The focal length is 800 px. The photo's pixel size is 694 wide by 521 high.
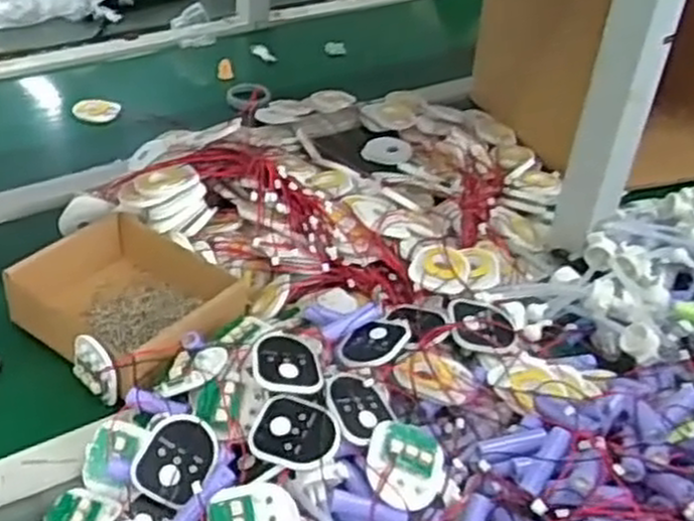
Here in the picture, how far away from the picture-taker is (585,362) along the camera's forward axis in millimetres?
663

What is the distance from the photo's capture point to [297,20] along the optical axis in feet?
3.97

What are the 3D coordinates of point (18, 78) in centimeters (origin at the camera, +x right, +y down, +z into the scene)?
(-44.7, -24.7, 103.6)

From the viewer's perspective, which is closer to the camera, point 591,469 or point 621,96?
point 591,469

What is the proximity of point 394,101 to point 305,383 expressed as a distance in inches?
21.02

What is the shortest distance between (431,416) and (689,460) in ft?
0.56

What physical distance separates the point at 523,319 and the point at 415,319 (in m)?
0.09

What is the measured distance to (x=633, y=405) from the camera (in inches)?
21.69

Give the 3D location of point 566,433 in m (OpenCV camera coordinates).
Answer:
(0.138, 0.110, 0.534)

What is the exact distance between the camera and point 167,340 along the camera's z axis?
1.983 ft

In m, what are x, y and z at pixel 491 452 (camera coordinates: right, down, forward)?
(0.093, 0.126, 0.547)

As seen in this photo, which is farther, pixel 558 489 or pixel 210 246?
pixel 210 246

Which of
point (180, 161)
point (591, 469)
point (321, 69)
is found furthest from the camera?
point (321, 69)

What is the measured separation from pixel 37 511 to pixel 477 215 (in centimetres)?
44.4

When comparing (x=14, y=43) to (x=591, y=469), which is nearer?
(x=591, y=469)

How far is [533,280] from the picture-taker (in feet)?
2.38

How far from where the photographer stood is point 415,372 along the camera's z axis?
0.61 meters

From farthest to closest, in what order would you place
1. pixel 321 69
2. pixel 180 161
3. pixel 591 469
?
pixel 321 69, pixel 180 161, pixel 591 469

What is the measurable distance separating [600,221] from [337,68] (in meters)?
0.48

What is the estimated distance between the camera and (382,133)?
93.8cm

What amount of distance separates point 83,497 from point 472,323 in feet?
1.06

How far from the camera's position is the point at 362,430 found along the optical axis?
21.69 inches

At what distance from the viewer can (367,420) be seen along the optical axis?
1.834 feet
